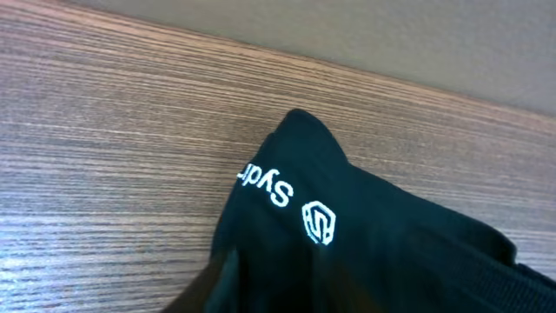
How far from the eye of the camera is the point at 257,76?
5.95 inches

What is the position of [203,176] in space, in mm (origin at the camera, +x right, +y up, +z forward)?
(-31, -8, 117)

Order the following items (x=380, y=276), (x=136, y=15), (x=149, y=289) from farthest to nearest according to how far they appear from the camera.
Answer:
(x=136, y=15)
(x=380, y=276)
(x=149, y=289)

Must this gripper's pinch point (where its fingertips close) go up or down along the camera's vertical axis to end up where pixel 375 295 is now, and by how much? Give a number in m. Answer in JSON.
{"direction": "down", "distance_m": 0.023}

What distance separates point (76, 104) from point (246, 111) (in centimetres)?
7.1

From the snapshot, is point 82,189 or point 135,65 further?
point 135,65

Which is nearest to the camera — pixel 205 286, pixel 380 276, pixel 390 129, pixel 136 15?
pixel 205 286

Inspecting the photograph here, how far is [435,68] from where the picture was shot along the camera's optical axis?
0.588 ft

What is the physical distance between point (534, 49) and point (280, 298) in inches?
7.99

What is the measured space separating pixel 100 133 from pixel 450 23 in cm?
18.0

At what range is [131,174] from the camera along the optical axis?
109 millimetres

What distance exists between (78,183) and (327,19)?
0.136 m

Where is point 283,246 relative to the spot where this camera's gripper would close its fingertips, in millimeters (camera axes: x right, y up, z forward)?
(3, -1, 14)

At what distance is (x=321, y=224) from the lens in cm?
11.9

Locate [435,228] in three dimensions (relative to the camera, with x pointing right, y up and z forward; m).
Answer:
(0.075, -0.034, 0.133)

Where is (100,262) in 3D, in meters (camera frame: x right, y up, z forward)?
(-0.059, -0.035, 0.093)

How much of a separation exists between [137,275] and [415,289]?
0.362 feet

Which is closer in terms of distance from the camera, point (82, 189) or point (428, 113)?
point (82, 189)

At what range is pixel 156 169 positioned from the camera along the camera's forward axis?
11.3 centimetres

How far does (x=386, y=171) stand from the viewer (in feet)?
0.488

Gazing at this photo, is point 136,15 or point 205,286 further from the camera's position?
point 136,15

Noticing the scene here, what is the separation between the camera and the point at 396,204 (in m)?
0.134

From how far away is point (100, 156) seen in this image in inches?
4.26

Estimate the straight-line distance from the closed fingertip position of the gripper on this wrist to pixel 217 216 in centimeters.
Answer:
3.0

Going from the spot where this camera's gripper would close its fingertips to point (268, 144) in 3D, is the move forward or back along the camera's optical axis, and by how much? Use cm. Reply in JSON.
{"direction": "forward", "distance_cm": 3.3}

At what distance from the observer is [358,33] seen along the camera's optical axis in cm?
15.5

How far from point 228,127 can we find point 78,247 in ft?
0.238
